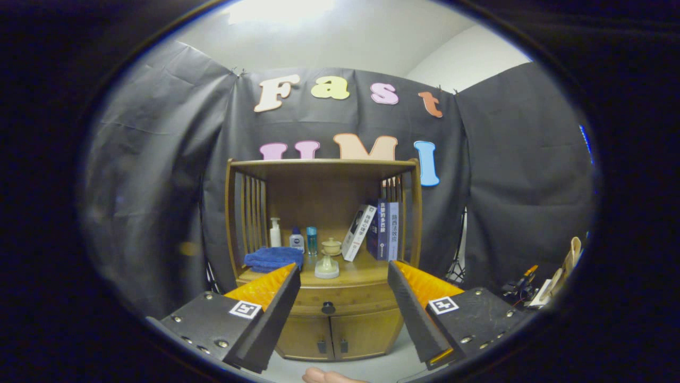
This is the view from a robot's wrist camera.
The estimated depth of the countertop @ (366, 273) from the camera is 50.0 cm.
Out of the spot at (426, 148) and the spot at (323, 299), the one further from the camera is the spot at (426, 148).
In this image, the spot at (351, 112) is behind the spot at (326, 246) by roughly 24.4 cm.
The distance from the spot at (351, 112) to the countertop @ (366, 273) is 95.7 cm.
